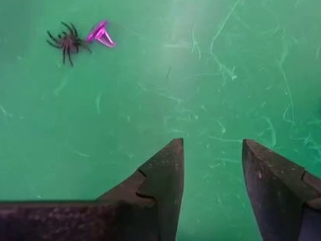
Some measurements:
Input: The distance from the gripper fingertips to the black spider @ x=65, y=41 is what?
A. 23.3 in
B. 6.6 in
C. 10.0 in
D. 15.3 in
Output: B
